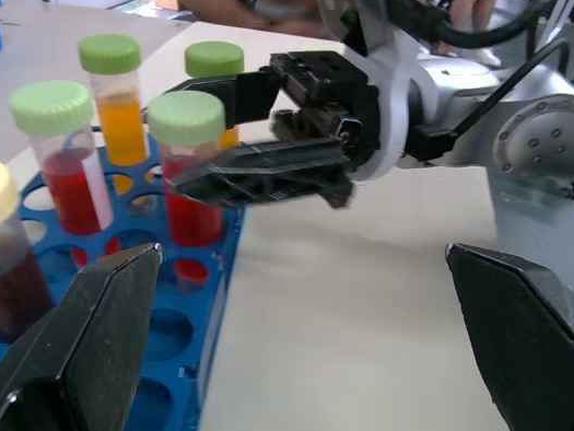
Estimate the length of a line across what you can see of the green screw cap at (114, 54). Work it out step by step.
Physical size ≈ 3.3 cm
Opposite edges: (79, 54), (140, 54)
Apparent size = 140 − 79 = 61 px
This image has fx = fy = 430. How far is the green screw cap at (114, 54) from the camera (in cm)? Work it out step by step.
Distance from the camera = focal length × physical size ÷ apparent size = 430 × 3.3 ÷ 61 = 23.3 cm
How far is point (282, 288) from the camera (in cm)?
26.8
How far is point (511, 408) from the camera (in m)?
0.079
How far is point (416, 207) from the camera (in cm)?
33.6
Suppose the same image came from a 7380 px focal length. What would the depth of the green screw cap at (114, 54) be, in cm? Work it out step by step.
Distance from the camera = focal length × physical size ÷ apparent size = 7380 × 3.3 ÷ 61 = 399.2 cm
